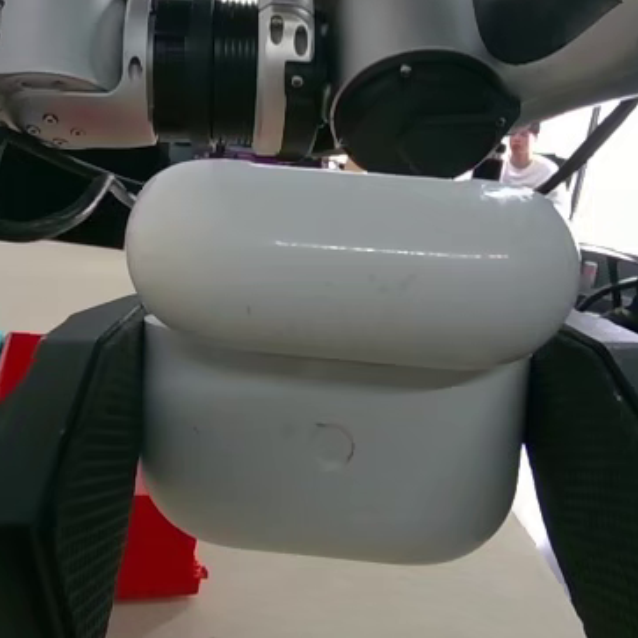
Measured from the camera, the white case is 8.2 centimetres away.
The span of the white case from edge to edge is 4.7 centimetres.
